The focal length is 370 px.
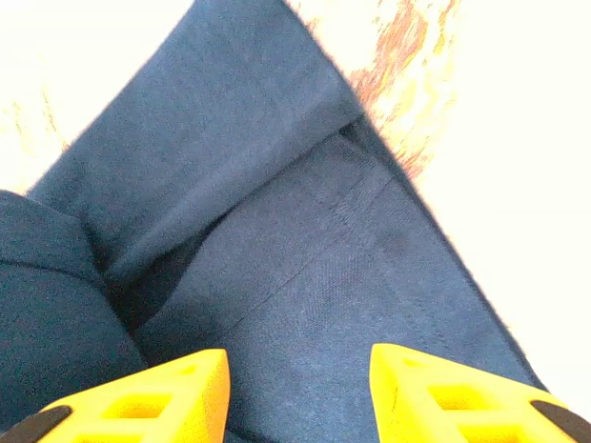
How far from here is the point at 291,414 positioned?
0.567ft

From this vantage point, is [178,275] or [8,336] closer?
[8,336]

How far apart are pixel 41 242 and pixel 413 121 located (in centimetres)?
14.9

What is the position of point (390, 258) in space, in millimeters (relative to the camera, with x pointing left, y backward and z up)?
(-38, -151, -15)

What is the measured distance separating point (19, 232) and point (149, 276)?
64 mm

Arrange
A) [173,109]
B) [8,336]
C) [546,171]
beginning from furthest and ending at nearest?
[173,109], [546,171], [8,336]

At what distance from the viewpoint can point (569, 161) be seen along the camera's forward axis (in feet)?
0.42

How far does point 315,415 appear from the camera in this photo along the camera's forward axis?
16.9 cm

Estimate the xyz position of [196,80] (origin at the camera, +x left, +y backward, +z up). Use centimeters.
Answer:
(4.4, -16.6, 6.3)

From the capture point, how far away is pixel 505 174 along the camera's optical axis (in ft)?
0.44

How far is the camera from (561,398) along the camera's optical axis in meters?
0.14

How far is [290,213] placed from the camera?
163mm

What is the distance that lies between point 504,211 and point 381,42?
0.261 feet

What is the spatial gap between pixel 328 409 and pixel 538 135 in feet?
0.46

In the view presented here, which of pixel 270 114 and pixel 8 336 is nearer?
pixel 8 336

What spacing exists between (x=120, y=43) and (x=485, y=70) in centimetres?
16.7

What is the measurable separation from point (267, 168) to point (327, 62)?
0.05 metres

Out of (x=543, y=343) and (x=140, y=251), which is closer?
(x=543, y=343)

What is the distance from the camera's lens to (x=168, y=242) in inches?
6.84

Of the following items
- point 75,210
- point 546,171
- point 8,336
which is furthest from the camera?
point 75,210

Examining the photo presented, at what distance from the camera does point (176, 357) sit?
183mm

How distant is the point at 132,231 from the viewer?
0.602 feet

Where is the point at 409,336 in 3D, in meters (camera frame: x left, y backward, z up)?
(-0.046, -0.151, -0.047)
